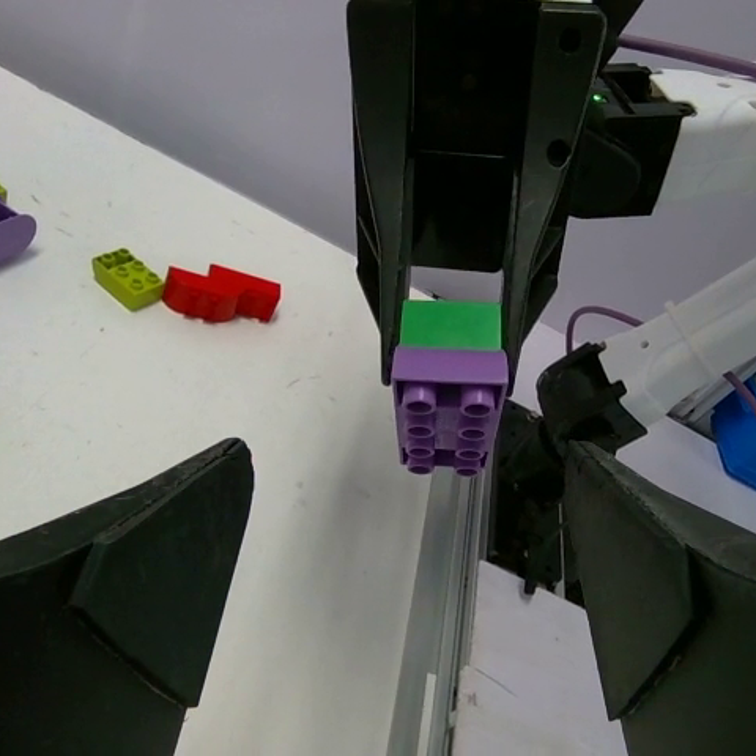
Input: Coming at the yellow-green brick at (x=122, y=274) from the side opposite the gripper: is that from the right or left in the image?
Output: left
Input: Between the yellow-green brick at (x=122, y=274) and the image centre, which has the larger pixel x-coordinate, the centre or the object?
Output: the centre
